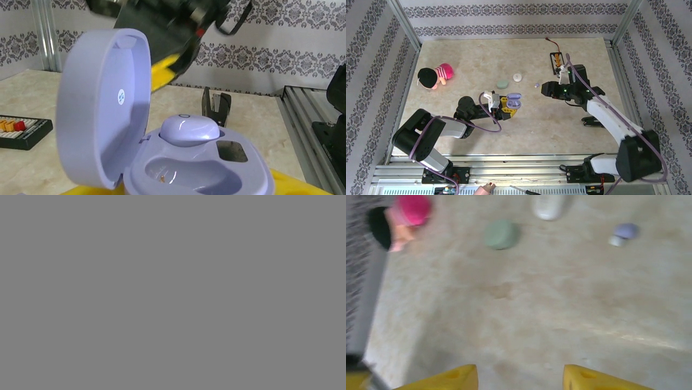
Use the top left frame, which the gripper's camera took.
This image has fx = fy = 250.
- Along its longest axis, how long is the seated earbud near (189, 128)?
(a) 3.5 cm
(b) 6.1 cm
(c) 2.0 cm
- (c)
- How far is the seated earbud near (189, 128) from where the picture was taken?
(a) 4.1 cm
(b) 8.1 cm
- (b)
